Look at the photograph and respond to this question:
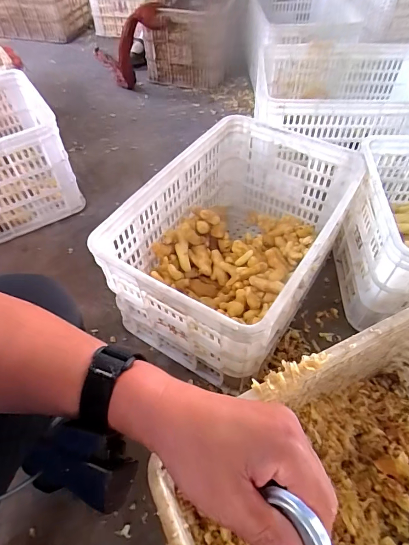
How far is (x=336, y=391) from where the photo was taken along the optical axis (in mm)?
679

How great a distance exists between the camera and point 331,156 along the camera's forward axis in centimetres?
80.2

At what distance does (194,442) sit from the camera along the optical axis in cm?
21.7

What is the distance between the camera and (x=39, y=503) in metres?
0.631

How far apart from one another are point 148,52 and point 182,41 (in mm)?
169

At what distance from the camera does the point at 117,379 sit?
0.240 meters

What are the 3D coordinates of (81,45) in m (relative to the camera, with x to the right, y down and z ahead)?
(-0.629, -1.160, 1.822)

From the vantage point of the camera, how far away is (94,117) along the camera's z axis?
1.427 metres

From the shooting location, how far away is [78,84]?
158.6cm

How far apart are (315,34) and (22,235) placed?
1.161m

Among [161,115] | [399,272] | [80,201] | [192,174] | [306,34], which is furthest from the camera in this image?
[161,115]

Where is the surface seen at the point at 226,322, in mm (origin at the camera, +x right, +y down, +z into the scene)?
(32, 73, 522)

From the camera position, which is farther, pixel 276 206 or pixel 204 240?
pixel 276 206

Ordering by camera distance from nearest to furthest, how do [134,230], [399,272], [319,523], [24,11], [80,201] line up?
1. [319,523]
2. [399,272]
3. [134,230]
4. [80,201]
5. [24,11]

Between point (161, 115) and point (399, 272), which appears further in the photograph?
point (161, 115)

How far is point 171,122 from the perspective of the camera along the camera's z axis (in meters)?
1.427

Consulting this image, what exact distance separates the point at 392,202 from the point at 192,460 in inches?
36.29

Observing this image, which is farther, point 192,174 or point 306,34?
point 306,34

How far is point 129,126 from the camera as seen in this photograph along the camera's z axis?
4.633ft

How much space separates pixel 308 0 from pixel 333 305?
1423 millimetres

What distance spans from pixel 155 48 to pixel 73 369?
164.6 cm

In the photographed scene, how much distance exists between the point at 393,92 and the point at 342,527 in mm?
1259

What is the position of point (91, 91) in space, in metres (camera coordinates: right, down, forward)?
(-0.494, -0.789, 1.558)
